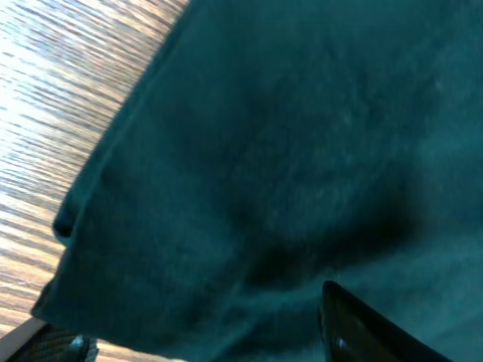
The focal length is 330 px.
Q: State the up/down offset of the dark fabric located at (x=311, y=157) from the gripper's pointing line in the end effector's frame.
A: 3.7 cm up
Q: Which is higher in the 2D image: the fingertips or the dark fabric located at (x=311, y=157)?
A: The dark fabric located at (x=311, y=157)
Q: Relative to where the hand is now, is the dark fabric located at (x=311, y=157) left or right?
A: Right
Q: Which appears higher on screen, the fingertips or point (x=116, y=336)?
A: The fingertips
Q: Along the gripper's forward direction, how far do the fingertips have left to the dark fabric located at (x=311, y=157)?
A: 1.8 cm
